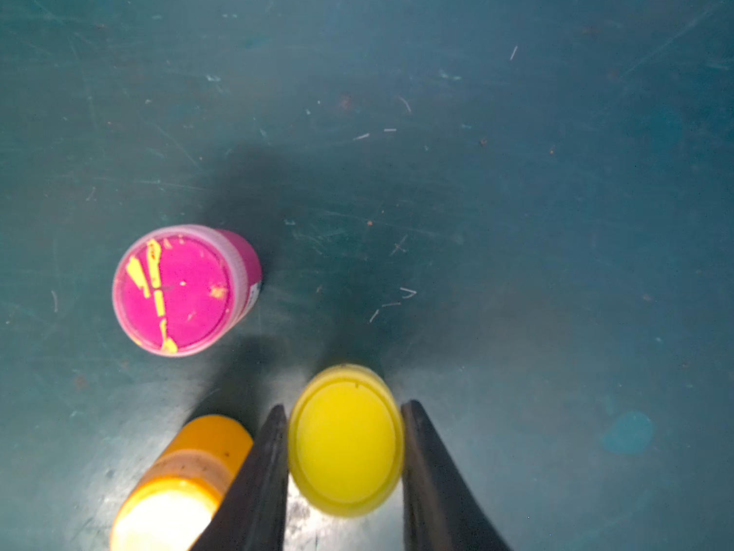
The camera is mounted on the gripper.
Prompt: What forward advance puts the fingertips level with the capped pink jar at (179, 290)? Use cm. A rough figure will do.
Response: 1

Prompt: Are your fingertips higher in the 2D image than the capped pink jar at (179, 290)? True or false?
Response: false

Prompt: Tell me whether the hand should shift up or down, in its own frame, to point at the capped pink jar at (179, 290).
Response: up

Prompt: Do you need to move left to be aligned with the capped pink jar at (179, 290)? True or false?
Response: true

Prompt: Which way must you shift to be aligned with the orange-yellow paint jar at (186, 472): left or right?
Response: left

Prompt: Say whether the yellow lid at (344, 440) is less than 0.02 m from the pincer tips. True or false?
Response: true

